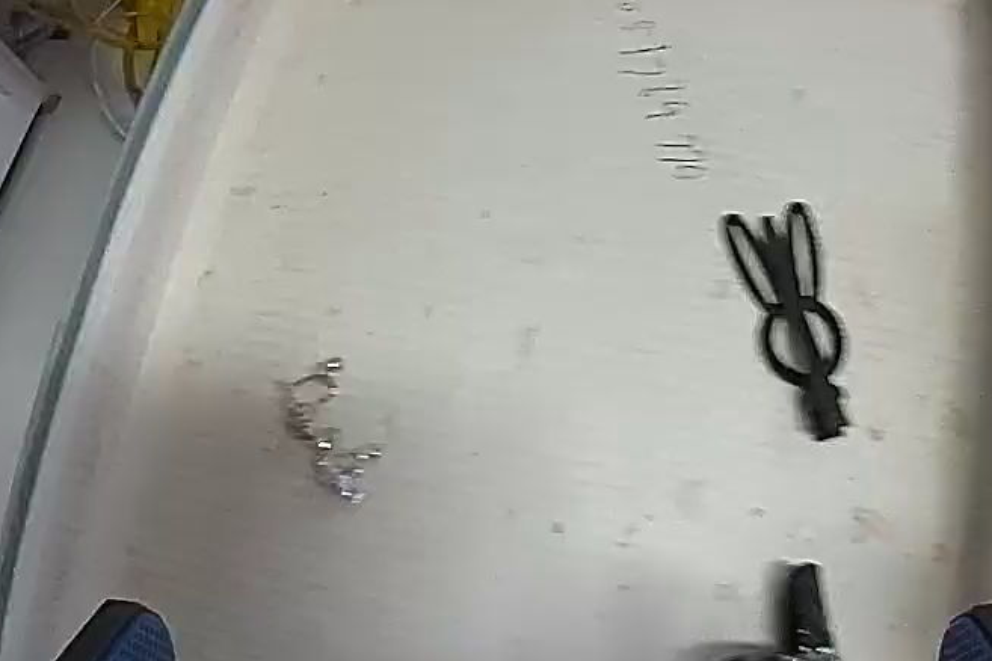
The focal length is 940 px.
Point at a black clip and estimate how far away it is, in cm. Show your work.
Pixel: (775, 261)
Opposite edges: (765, 221), (837, 434)
Apparent span = √((837 − 765)² + (434 − 221)²) = 225 px
Actual span ≈ 5.2 cm
Depth = focal length × actual span ÷ apparent span = 940 × 5.2 ÷ 225 = 21.7 cm
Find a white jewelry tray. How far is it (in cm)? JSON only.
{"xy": [406, 153], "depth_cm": 22.3}
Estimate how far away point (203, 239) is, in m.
0.221
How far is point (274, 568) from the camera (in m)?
0.197
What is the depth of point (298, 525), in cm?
19.9
